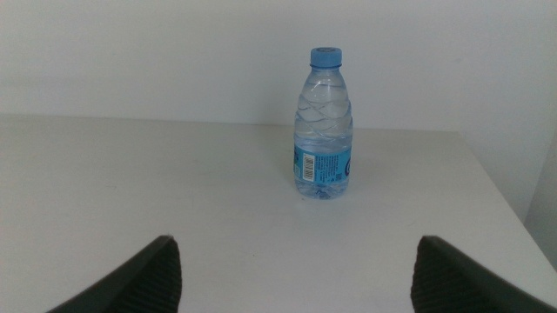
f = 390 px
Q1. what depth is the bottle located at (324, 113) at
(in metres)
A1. 0.406 m.

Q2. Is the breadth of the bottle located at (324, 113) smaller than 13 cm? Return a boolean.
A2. True

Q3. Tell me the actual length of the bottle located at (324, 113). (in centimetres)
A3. 16.4 cm.

